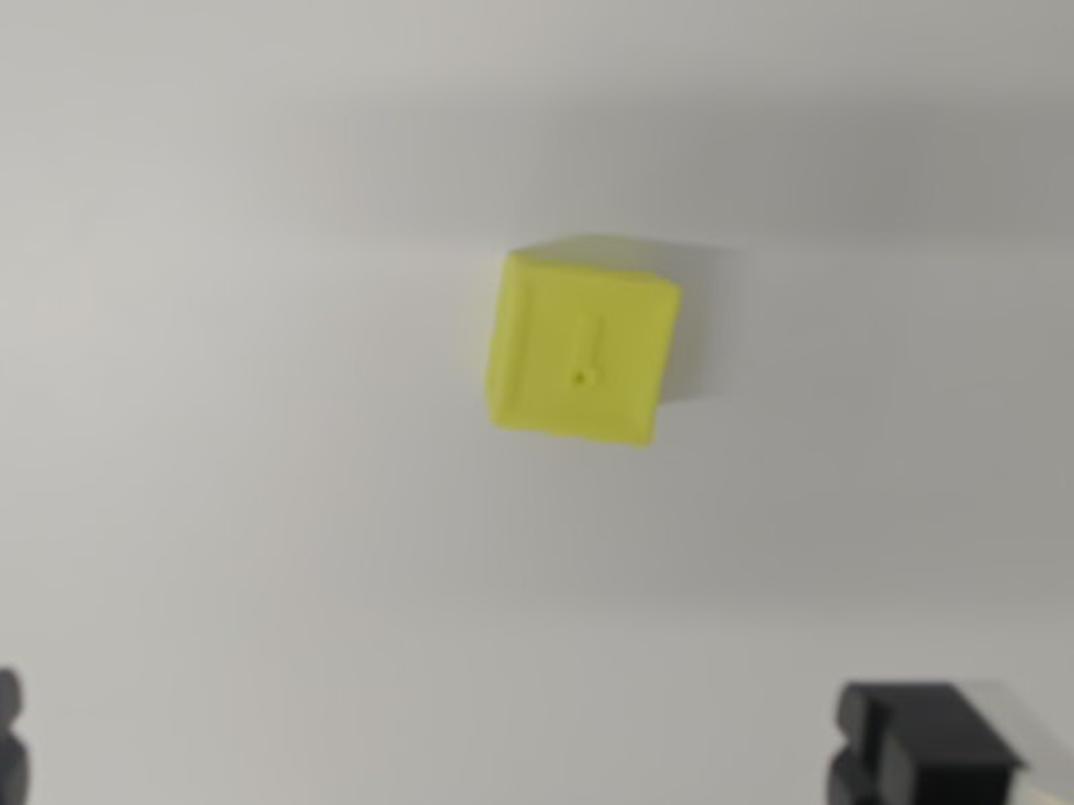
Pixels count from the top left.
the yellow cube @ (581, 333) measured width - 56 mm
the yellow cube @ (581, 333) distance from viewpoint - 337 mm
